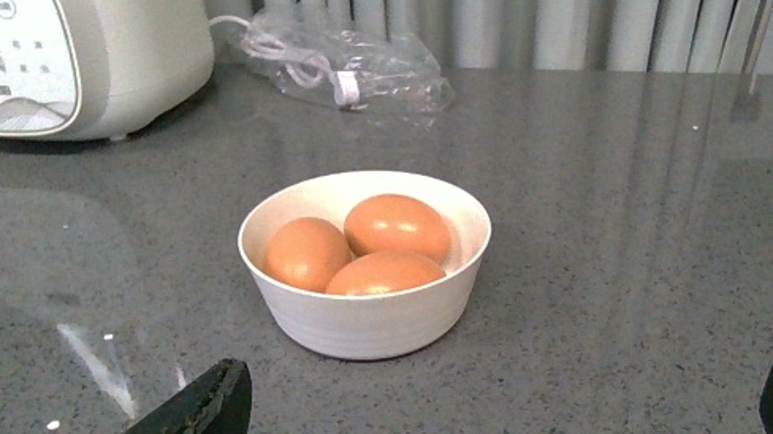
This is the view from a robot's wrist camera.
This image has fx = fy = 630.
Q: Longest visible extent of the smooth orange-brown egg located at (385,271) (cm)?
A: 4.7 centimetres
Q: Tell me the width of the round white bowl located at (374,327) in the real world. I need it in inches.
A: 4.1 inches
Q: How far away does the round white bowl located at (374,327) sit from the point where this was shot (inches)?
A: 10.4 inches
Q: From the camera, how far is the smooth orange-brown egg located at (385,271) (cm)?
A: 27.4 centimetres
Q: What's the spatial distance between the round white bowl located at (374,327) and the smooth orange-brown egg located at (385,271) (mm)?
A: 25 millimetres
